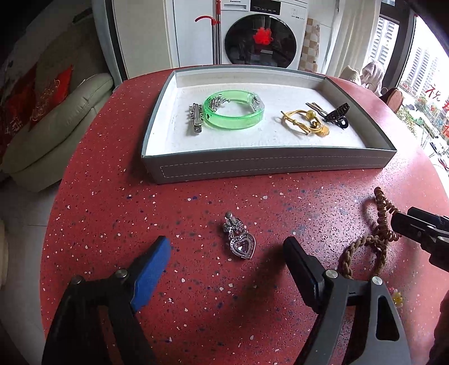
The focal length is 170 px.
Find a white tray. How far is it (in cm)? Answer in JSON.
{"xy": [175, 154], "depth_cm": 12.0}
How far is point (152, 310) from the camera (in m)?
0.095
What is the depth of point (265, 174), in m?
0.155
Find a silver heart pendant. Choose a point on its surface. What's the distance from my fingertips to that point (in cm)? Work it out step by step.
Where the fingertips would meet: pixel (226, 237), depth ≈ 13.1 cm
Silver heart pendant: pixel (242, 245), depth ≈ 11.8 cm
Ahead = object depth - fingertip depth = 11.8 - 13.1 = -1.3 cm
Right of the fingertips ≈ 1.2 cm
Down from the fingertips ≈ 0.3 cm
Total distance = √(ahead² + right² + down²) = √((-1.3)² + 1.2² + 0.3²) = 1.8 cm
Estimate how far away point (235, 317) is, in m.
0.094
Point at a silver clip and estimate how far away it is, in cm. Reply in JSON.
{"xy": [195, 117], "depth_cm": 18.3}
